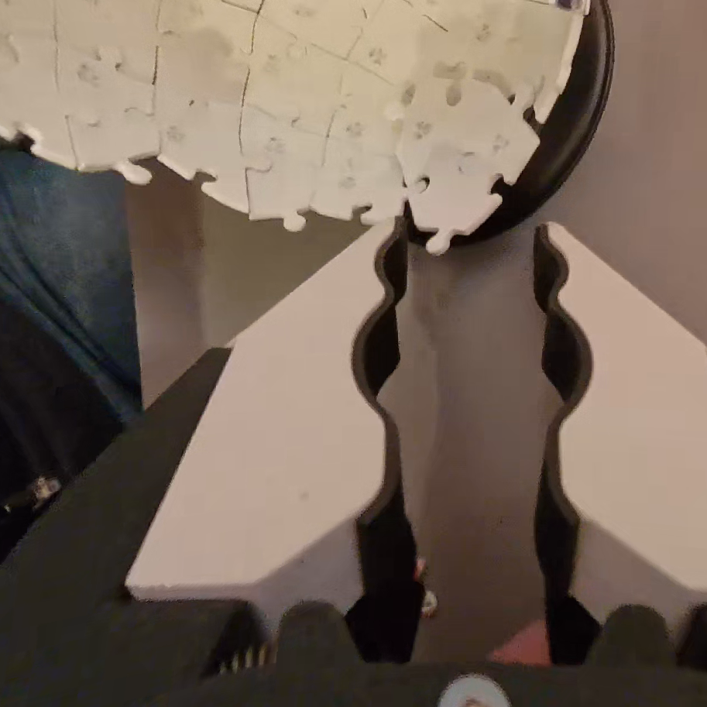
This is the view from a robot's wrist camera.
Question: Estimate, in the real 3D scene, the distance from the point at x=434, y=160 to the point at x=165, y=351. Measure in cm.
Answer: 14.8 cm

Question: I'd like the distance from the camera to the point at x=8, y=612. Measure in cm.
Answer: 7.1 cm

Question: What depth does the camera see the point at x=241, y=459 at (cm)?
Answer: 8.2 cm

